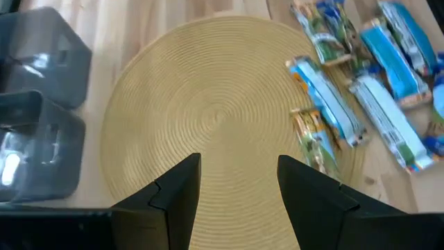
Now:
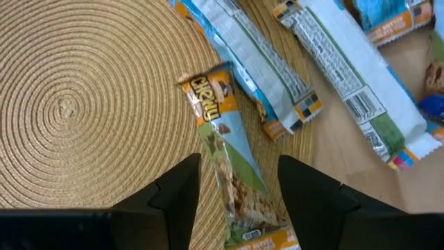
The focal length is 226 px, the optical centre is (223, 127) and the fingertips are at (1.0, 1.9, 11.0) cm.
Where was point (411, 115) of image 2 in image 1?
[418, 145]
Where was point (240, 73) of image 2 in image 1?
[328, 112]
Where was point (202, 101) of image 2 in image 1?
[306, 123]
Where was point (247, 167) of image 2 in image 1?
[331, 159]
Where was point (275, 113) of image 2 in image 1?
[344, 135]
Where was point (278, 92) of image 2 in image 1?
[347, 125]
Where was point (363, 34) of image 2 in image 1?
[394, 102]
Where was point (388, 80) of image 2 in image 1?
[407, 127]
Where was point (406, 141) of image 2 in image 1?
[416, 158]
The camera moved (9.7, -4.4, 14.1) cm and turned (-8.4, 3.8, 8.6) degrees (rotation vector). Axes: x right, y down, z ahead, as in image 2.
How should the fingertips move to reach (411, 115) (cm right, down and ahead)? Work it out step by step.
Match in image 1: (418, 145)
Lens distortion: small
Corrected for the turn = (418, 145) rotated by (8.4, -3.8, -8.6) degrees = (393, 85)
Disparity in y = 85 - 115 = -30 px
Pixels from centre = 85 - 127 = -42 px
Depth = (focal length * move down - pixels from centre * move ahead) / disparity = (226 * (-4.4) - (-42) * 14.1) / (-30) = (-994.4 - (-592.2)) / (-30) = -402.2 / (-30) = 13.4 cm
Right of the camera: about 11.3 cm
Down from the camera: about -0.7 cm
From the fingertips = (right, down, depth) - fingertips = (11.3, -0.7, 13.4) - (1.0, 1.9, 11.0) = (10.3, -2.6, 2.4) cm
Would closing now pinch that exact spot? no
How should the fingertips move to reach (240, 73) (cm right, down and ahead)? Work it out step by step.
Match in image 1: (328, 112)
Lens distortion: small
Corrected for the turn = (328, 112) rotated by (8.4, -3.8, -8.6) degrees = (307, 65)
Disparity in x = 307 - 240 = 67 px
Pixels from centre = 307 - 223 = 84 px
Depth = (focal length * move right - pixels from centre * move ahead) / disparity = (226 * 9.7 - 84 * 14.1) / 67 = (2192.2 - 1184.4) / 67 = 1007.8 / 67 = 15.0 cm
Right of the camera = (x - centre x) * depth / focal length = (240 - 223) * 15.0 / 226 = 1.1 cm
Down from the camera = (y - centre y) * depth / focal length = (73 - 127) * 15.0 / 226 = -3.6 cm
From the fingertips = (right, down, depth) - fingertips = (1.1, -3.6, 15.0) - (1.0, 1.9, 11.0) = (0.1, -5.5, 4.0) cm
Would closing now pinch that exact spot? no
